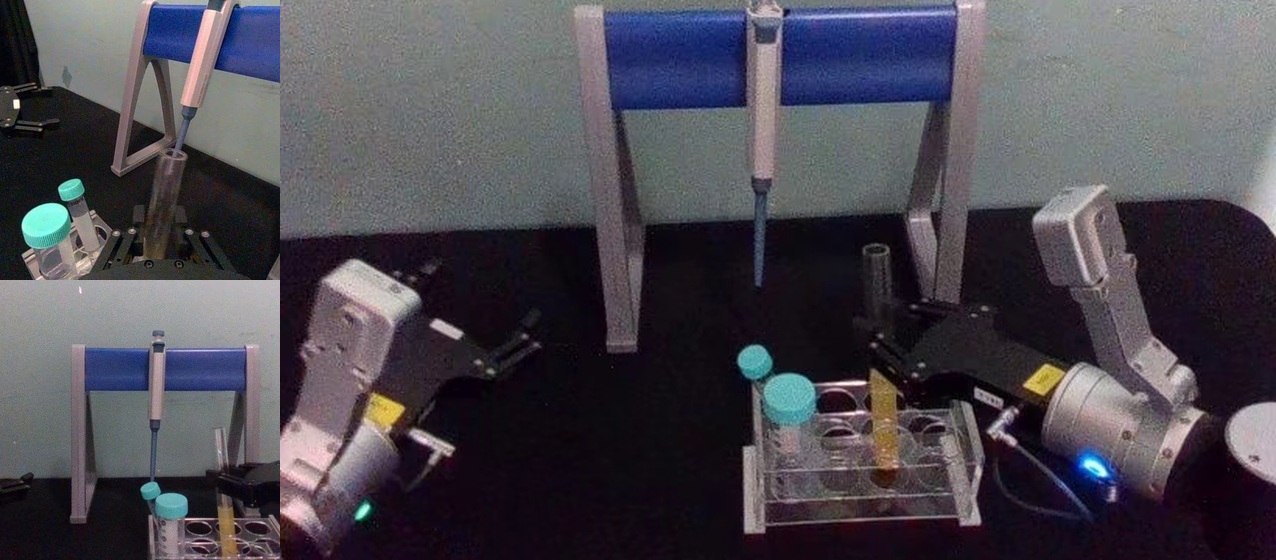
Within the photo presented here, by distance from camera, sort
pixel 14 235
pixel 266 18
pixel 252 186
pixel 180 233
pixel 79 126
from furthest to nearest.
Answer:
pixel 79 126, pixel 252 186, pixel 14 235, pixel 266 18, pixel 180 233

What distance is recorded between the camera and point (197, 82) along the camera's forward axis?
0.25 meters

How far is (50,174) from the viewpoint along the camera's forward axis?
0.41 m

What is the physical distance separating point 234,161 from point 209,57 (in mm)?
255

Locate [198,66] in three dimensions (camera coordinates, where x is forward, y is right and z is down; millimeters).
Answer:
(245, 63, -80)

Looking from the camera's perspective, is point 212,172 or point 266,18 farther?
point 212,172

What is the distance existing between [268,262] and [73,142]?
16.22 inches

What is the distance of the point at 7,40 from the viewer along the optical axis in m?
0.83

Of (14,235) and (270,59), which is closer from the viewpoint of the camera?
(270,59)

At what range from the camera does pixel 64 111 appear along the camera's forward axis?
0.66 meters

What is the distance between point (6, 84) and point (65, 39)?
1.196 ft

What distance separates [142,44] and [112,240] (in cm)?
28.1

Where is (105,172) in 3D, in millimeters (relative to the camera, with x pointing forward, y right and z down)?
(420, -61, 59)

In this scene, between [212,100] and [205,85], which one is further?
[212,100]

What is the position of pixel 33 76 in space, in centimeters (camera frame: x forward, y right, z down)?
(91.6, -41.9, -25.2)

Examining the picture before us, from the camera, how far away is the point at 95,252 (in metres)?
0.22

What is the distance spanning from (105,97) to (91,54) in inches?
4.89

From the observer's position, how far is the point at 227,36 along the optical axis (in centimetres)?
24.6

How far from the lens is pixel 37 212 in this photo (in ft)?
0.58

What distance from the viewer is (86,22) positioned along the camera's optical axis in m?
0.61

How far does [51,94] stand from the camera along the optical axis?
15.36 inches

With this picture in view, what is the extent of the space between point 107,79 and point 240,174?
0.42 m

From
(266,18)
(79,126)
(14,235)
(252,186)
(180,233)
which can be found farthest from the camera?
(79,126)
